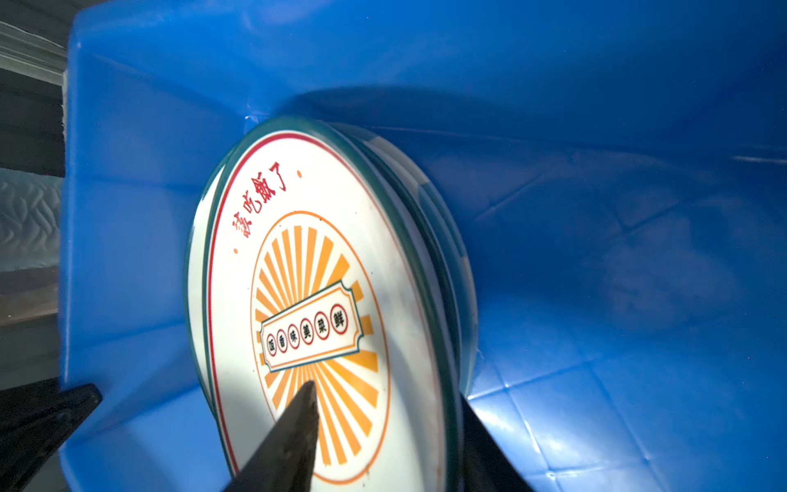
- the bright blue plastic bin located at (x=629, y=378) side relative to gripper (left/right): Right
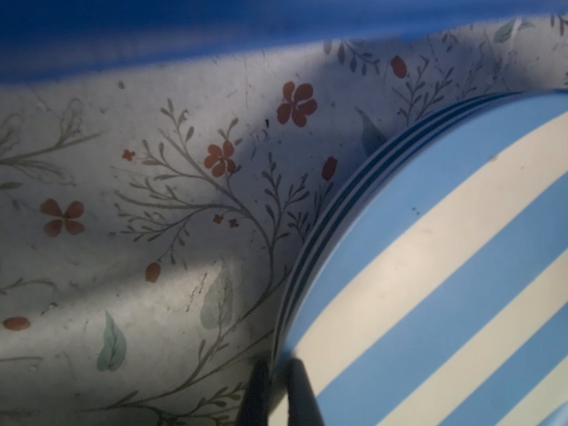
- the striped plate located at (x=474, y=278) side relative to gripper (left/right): Right
